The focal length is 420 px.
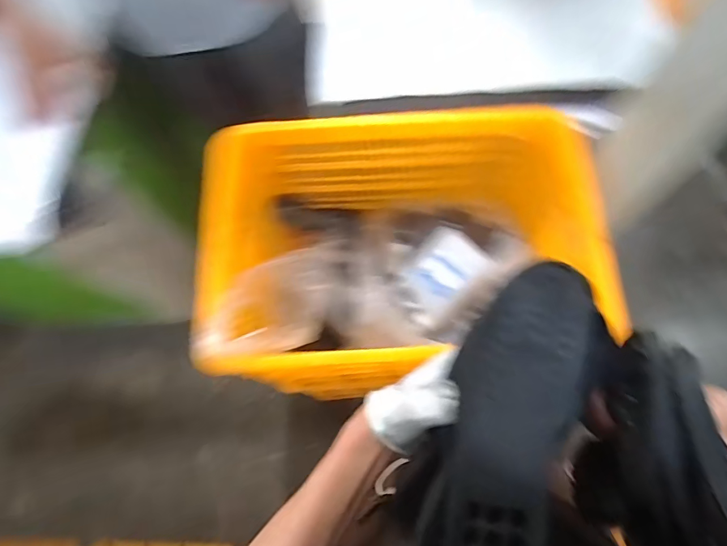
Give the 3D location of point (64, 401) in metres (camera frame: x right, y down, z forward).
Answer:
(-0.890, 0.386, 1.371)

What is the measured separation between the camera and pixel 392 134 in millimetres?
809

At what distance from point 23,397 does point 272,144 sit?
116.6 cm

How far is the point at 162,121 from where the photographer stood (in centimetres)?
108.0

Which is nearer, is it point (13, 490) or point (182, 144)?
point (182, 144)

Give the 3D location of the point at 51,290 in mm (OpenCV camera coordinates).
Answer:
(-956, 52, 1415)

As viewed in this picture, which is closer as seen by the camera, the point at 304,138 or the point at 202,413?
the point at 304,138

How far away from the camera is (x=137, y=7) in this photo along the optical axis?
927mm

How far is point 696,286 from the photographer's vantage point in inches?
52.87

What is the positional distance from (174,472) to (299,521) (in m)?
1.256

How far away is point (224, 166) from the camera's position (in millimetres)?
712

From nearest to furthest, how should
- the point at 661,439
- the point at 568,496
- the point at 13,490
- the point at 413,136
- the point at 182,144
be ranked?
the point at 661,439 → the point at 568,496 → the point at 413,136 → the point at 182,144 → the point at 13,490

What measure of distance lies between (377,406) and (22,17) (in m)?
0.845

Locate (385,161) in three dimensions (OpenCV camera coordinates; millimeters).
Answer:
(48, -226, 851)

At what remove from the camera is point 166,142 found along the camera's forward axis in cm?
110.5

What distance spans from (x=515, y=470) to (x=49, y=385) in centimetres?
153.5

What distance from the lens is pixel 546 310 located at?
0.890 ft

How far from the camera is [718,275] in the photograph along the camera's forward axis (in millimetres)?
1305

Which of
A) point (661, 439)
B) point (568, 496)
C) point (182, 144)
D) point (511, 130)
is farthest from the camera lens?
point (182, 144)

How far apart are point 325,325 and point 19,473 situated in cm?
113.8

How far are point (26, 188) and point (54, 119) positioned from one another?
0.142 metres

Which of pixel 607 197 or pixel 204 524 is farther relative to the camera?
pixel 204 524

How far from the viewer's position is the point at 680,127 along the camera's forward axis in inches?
24.70
